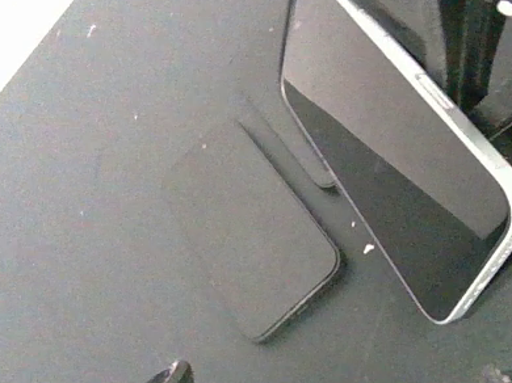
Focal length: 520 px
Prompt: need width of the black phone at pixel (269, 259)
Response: I'd say 6.9 centimeters.

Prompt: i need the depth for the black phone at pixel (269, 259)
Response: About 29.1 centimeters.

